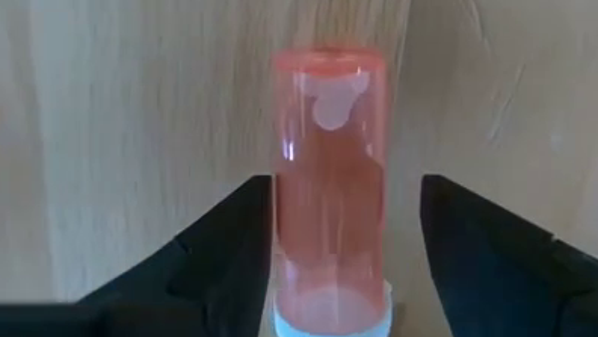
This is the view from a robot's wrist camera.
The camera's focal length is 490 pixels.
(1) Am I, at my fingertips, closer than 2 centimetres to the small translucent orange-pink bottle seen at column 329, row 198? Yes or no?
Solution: Yes.
